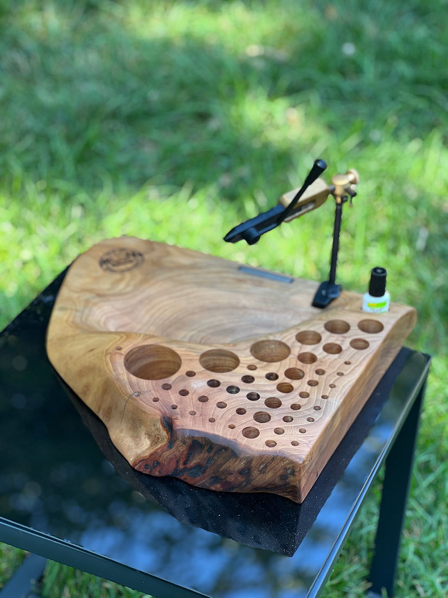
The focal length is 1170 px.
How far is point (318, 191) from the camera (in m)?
1.262
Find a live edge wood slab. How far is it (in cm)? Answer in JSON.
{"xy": [217, 365], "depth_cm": 124.4}
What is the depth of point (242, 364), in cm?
121.6
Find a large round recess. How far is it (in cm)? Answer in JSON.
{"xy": [152, 362], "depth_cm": 124.5}
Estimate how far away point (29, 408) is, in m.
1.236
